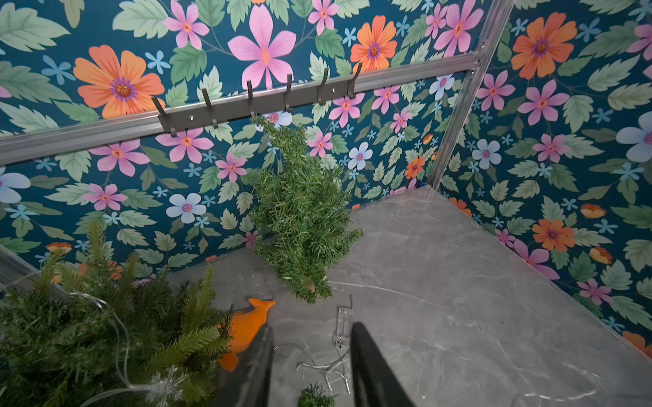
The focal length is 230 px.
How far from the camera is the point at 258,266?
2.138 feet

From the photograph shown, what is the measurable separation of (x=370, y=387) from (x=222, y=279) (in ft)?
2.057

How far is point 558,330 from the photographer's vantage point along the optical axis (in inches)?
20.39

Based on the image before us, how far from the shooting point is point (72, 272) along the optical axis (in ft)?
0.828

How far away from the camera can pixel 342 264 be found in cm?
65.2

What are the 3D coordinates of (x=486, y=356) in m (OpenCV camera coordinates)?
(0.366, 0.303, 0.485)

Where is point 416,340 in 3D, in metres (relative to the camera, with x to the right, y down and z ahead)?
(0.227, 0.284, 0.510)

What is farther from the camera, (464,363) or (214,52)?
(464,363)

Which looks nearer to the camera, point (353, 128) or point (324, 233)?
point (324, 233)

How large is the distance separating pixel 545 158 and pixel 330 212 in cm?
59.2

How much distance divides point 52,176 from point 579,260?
1178 mm

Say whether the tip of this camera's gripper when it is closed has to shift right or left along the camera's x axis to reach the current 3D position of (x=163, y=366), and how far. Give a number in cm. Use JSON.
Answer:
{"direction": "left", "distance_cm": 15.1}

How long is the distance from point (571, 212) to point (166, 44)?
93.6cm

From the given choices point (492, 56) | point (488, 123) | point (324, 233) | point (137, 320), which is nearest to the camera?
point (137, 320)

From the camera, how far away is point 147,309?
28.5 cm

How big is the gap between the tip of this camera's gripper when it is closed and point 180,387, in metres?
0.194

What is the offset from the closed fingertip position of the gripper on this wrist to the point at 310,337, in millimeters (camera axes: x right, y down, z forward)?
(-10, 233, 423)

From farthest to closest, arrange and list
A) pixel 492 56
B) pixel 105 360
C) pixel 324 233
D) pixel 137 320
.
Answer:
pixel 492 56 → pixel 324 233 → pixel 137 320 → pixel 105 360

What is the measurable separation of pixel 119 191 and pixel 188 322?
33.3 cm

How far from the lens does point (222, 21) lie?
38.2 cm

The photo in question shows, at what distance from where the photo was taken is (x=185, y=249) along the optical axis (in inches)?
24.98

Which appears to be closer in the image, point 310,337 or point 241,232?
point 310,337

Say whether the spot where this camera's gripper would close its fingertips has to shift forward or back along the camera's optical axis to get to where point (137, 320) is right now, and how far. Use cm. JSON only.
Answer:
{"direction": "forward", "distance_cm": 14.4}

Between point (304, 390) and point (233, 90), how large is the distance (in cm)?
57.3

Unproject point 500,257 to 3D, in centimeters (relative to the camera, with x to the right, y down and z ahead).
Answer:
(53.3, 14.2, 65.2)

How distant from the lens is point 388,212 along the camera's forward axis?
79.2 cm

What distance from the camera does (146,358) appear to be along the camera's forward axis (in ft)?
0.737
